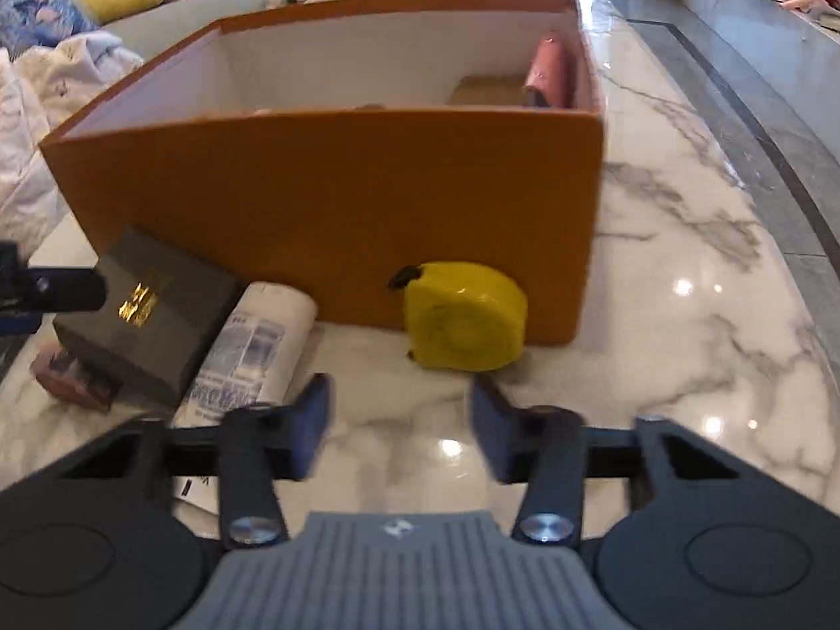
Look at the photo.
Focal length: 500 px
Q: Reading the image from left to right, which do you come to first, the white wrapped roll or the yellow tape measure?
A: the white wrapped roll
Q: As a diptych made by cutting this image in two, which panel shows the white wrapped roll, left or right?
A: left
Q: If the dark grey box near [150, 314] swapped spots with whatever lies at the centre of the frame, would the centre item head right or left?
A: left
